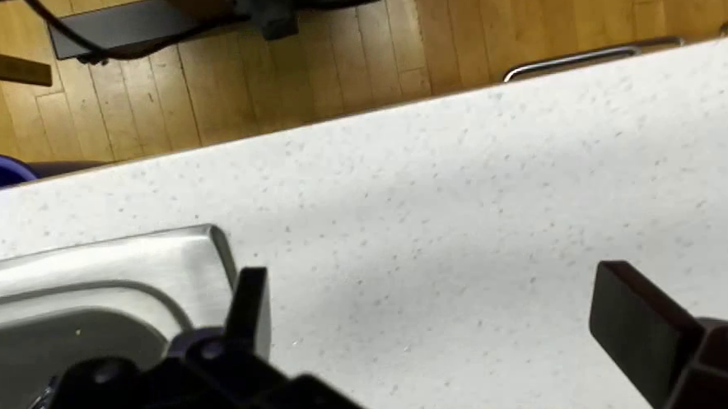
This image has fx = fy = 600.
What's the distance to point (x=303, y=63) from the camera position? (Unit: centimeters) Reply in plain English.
Looks like 127.2 cm.
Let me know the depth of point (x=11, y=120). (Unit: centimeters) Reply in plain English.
The camera is 122.2 cm from point (x=11, y=120).
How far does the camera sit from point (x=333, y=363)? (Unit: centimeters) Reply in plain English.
Roughly 35.6 cm from the viewpoint.
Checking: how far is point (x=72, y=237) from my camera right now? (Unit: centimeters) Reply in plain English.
It's about 31.1 cm away.
